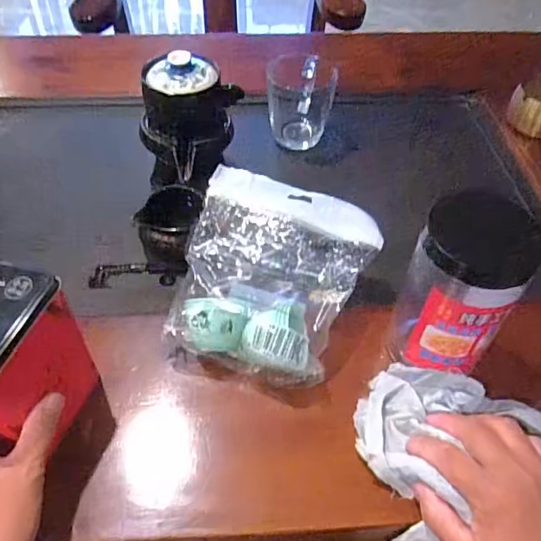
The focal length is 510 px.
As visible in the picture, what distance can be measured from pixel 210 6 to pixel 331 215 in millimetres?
1270

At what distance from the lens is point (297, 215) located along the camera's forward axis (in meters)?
0.49

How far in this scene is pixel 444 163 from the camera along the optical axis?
683mm

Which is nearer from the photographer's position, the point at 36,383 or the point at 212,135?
the point at 36,383

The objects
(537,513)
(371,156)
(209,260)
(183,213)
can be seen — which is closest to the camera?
(537,513)

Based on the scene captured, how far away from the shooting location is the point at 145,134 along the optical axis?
0.58 metres

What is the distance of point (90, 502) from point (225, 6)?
4.808 ft

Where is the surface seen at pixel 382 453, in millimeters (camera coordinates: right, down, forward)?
(85, 139, 388)

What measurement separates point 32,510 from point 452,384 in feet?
1.06

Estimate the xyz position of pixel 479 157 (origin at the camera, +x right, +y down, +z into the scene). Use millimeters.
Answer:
(282, -152, 687)

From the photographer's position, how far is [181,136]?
55.5 cm

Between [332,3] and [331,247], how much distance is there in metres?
0.92

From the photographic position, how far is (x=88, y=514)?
1.226 ft

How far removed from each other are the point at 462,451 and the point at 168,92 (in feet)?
1.43

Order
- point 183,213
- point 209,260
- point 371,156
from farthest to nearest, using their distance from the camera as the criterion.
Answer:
point 371,156 > point 183,213 > point 209,260

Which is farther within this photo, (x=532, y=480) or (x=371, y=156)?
(x=371, y=156)

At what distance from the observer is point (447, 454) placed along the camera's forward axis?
1.202ft

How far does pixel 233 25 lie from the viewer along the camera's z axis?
4.957ft

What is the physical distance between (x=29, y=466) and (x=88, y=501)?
0.07m

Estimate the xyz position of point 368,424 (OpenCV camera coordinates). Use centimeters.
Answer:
(7.8, 12.3, 40.7)

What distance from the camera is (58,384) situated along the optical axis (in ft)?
1.25

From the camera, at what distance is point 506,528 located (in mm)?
331

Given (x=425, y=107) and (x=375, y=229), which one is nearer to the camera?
(x=375, y=229)
